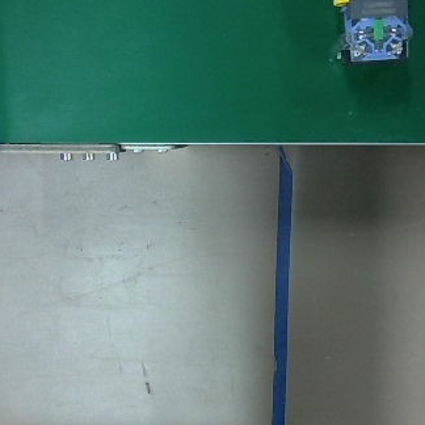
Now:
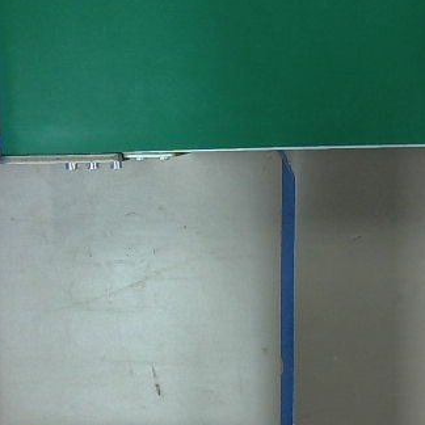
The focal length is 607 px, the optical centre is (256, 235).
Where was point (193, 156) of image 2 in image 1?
[190, 150]
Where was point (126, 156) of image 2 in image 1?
[123, 148]
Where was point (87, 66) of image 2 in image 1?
[85, 54]
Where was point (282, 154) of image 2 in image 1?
[280, 149]
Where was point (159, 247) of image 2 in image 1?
[152, 242]
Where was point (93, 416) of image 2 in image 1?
[81, 415]
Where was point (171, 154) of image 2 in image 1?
[169, 146]
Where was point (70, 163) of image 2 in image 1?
[65, 153]
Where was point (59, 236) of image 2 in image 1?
[50, 229]
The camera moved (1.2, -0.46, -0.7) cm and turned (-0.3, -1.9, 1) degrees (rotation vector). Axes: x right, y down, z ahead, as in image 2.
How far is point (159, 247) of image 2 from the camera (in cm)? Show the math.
Same point in image 1: (152, 242)
Lens distortion: small
Without the rotation = (152, 242) rotated by (0.3, 1.9, -1) degrees = (173, 240)
Shift in x = 173 - 159 = 14 px
Pixels from centre = 173 - 256 = -83 px
Depth = (focal length * move right - pixels from centre * move ahead) / shift = (607 * 1.2 - (-83) * (-0.7)) / 14 = (728.4 - 58.1) / 14 = 670.3 / 14 = 47.9 cm
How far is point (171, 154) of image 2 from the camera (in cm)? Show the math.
Same point in image 1: (169, 146)
Lens distortion: small
Without the rotation = (169, 146) rotated by (0.3, 1.9, -1) degrees = (188, 144)
Shift in x = 188 - 171 = 17 px
Pixels from centre = 188 - 256 = -68 px
Depth = (focal length * move right - pixels from centre * move ahead) / shift = (607 * 1.2 - (-68) * (-0.7)) / 17 = (728.4 - 47.6) / 17 = 680.8 / 17 = 40.0 cm
